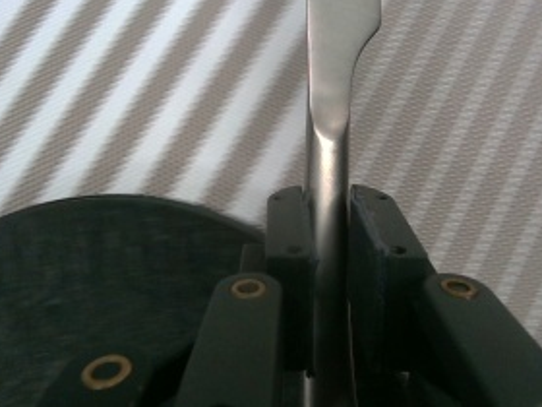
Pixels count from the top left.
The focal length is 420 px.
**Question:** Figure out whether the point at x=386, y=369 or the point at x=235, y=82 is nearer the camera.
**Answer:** the point at x=386, y=369

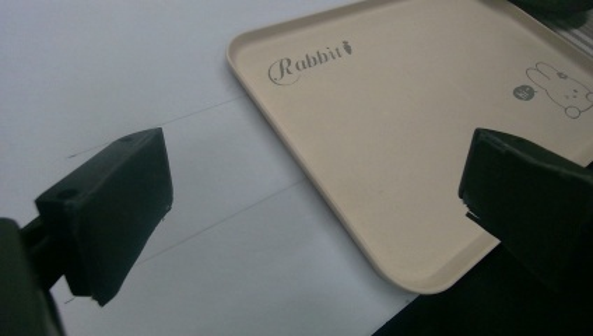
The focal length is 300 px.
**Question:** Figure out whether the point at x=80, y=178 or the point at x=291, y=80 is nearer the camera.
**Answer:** the point at x=80, y=178

